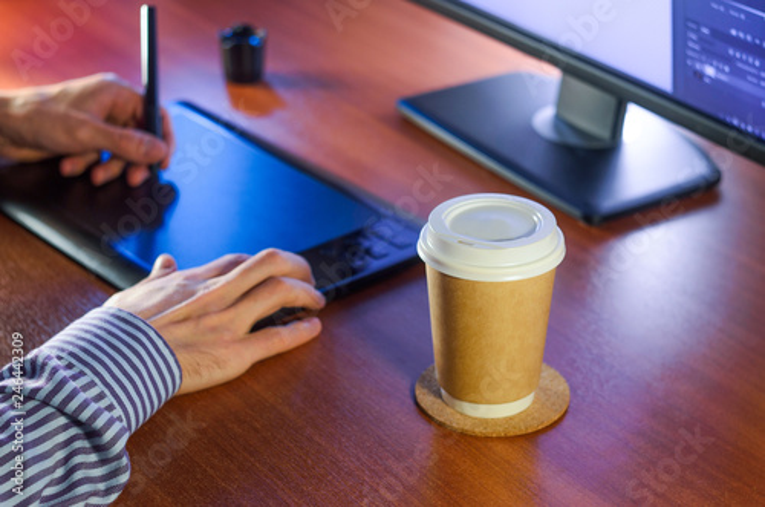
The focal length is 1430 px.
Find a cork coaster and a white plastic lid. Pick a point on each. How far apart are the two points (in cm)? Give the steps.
Cork coaster: pixel (499, 426), depth ≈ 85.4 cm
White plastic lid: pixel (491, 238), depth ≈ 81.0 cm
Gap in the image plane ≈ 11.2 cm
Depth gap = 85.4 − 81.0 = 4.4 cm
Total distance = √(gap in the image plane² + depth gap²) = √(11.2² + 4.4²) = 12.0 cm
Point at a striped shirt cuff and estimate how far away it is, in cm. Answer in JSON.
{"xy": [121, 362], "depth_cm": 85.7}
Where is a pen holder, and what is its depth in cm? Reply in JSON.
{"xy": [244, 52], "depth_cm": 129.1}
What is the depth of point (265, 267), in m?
0.933
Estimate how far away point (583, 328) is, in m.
0.946
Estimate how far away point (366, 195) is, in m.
1.093
